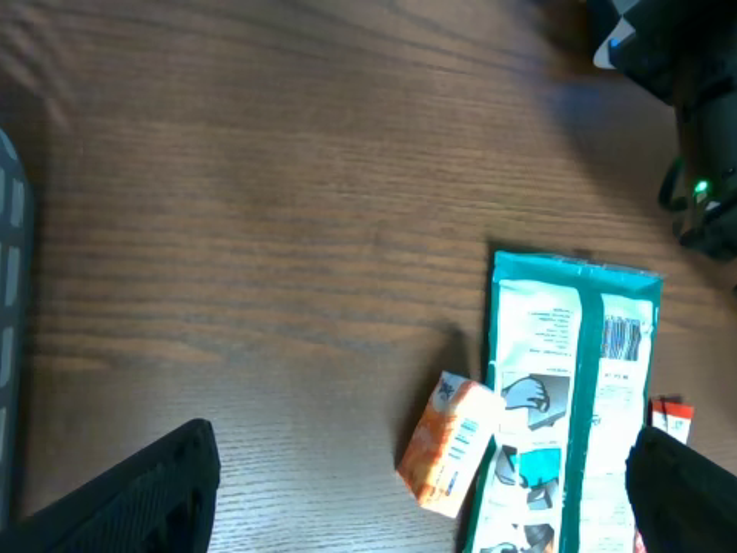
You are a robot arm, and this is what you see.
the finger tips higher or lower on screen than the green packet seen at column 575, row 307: lower
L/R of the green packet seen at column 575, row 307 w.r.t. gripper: right
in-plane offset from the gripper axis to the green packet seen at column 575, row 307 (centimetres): 10 right / 10 down
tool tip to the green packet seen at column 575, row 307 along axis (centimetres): 23
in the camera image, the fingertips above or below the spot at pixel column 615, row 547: above
